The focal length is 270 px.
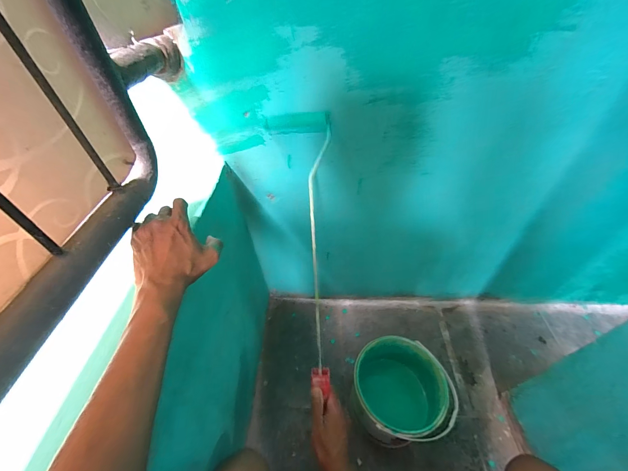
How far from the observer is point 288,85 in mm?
446

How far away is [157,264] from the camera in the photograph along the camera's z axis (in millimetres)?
312

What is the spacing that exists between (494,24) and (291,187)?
1.361ft

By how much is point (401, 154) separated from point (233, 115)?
0.32 metres

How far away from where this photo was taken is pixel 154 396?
0.23 meters

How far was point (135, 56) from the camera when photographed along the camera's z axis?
13.49 inches

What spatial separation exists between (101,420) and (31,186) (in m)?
0.21

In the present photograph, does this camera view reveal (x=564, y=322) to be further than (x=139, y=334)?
Yes

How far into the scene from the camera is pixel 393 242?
28.36 inches

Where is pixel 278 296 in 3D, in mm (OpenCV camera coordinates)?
(-119, 207, 906)

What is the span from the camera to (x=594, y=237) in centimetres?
69.1

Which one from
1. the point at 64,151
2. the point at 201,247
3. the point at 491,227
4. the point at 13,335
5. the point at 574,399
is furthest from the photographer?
the point at 491,227

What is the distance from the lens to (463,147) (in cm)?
52.0

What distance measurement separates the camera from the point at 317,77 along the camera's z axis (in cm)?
43.7

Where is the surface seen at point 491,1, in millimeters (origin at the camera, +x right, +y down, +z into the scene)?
(245, -324, 373)

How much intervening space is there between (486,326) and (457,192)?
1.563 ft

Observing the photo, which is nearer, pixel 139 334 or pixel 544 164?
pixel 139 334

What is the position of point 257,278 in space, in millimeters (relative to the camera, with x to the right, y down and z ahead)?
(-159, 121, 757)

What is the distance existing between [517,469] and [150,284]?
620 mm

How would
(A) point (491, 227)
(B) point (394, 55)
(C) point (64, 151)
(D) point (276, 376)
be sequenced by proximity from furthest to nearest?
(D) point (276, 376) → (A) point (491, 227) → (B) point (394, 55) → (C) point (64, 151)

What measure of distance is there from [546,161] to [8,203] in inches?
30.70

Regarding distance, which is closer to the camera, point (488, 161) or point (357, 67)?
point (357, 67)

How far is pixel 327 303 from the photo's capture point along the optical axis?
0.91 m
